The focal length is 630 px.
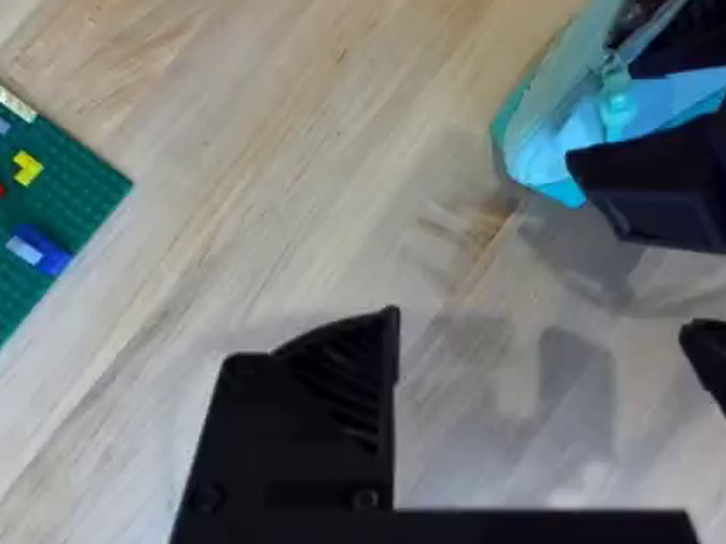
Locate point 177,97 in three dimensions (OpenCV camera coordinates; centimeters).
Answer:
(-11.6, -10.9, 40.8)

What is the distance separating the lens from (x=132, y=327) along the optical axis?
0.39 meters

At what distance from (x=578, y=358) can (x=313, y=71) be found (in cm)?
24.3

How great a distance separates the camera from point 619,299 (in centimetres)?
37.6

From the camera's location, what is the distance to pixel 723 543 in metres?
0.35

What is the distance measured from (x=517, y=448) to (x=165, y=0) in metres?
0.36

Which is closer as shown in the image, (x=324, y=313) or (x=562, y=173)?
(x=562, y=173)

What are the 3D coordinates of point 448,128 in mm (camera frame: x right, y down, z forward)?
(54, -90, 398)

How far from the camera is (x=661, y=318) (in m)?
0.37

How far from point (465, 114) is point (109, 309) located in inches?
9.81

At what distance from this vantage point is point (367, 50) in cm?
40.8

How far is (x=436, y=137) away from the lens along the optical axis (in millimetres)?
397

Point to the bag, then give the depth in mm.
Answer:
[588, 121], 318 mm

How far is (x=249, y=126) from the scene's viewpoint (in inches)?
15.86

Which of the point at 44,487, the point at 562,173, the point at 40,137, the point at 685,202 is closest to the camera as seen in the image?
the point at 685,202

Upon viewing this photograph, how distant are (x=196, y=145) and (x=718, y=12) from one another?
0.29 m

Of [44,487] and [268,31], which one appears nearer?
[44,487]

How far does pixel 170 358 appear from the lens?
1.251ft
